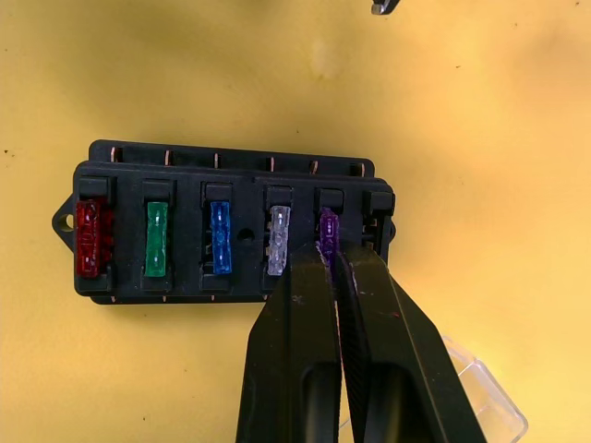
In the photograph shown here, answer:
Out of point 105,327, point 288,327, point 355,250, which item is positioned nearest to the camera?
point 288,327

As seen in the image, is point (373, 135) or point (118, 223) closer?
point (118, 223)

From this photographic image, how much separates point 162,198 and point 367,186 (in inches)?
2.41

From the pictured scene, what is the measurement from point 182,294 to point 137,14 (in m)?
0.094

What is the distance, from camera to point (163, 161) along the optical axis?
11.0 cm

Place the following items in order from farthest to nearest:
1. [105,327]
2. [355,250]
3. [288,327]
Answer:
[105,327] → [355,250] → [288,327]

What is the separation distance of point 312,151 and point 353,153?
16 mm

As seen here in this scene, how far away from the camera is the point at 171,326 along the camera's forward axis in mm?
123

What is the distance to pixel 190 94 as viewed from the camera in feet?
0.406

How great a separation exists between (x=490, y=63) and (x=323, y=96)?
0.240 feet

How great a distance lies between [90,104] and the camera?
117 mm

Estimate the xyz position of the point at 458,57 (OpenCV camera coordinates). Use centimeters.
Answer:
(6.6, -6.6, 14.2)

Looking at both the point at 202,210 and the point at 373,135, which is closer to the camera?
the point at 202,210

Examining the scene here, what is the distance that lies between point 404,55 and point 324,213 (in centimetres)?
7.7

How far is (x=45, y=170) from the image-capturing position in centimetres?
11.6

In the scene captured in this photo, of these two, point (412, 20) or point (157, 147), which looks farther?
point (412, 20)

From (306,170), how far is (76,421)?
0.374 feet

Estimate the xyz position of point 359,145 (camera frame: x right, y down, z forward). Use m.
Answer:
(0.025, -0.029, 0.137)

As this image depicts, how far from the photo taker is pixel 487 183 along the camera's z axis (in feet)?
0.483

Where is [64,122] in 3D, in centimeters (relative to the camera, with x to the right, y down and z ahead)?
(-7.6, -3.3, 11.6)

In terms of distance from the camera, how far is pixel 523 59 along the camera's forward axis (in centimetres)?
14.7

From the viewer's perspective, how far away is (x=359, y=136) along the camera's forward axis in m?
0.137

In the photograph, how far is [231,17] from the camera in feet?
0.407
